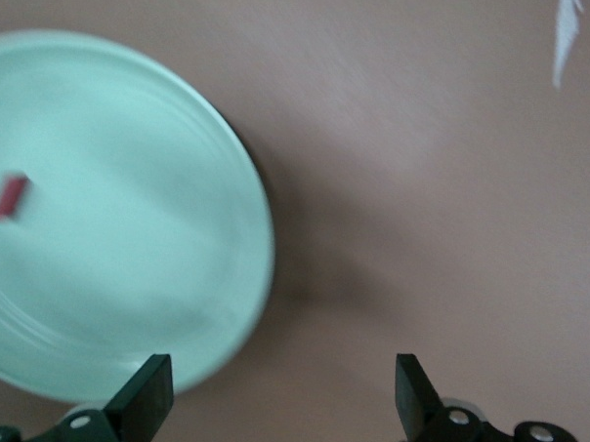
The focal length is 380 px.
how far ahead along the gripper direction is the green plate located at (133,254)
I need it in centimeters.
6.0 cm
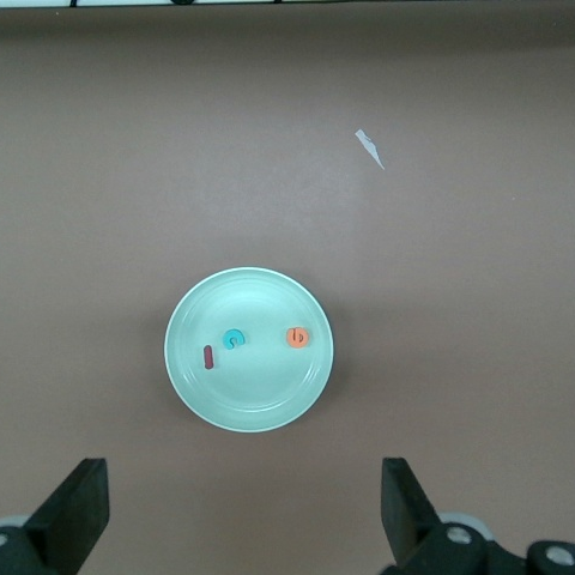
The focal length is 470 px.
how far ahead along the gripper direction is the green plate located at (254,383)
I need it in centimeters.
40.0 cm
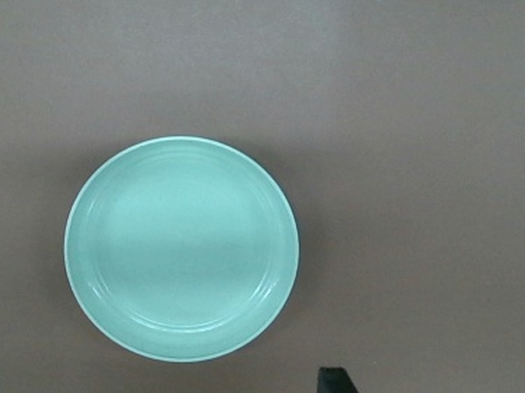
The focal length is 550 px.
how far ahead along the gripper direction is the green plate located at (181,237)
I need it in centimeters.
31.5 cm
